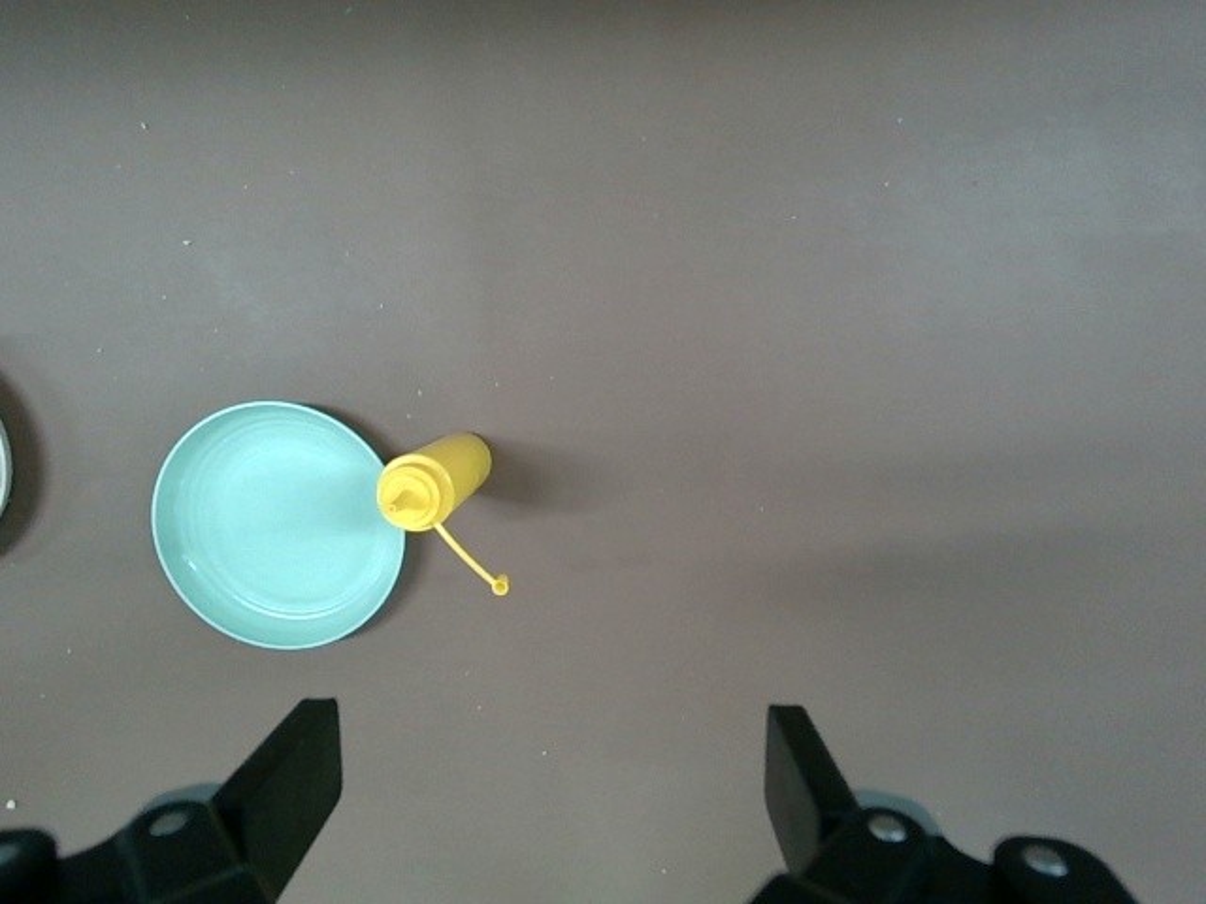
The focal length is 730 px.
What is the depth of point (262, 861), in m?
0.12
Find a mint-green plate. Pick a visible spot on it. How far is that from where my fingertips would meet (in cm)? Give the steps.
Where the fingertips would meet: at (559, 720), depth ~ 16.4 cm
Mint-green plate: at (277, 547), depth ~ 58.5 cm
Forward = object depth - fingertip depth = 58.5 - 16.4 = 42.1 cm
Right of the fingertips ~ -25.5 cm
Down from the fingertips ~ 1.4 cm
Distance = sqrt(forward**2 + right**2 + down**2) = sqrt(42.1**2 + (-25.5)**2 + 1.4**2) = 49.2 cm
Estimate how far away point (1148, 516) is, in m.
0.57
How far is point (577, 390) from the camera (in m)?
0.57
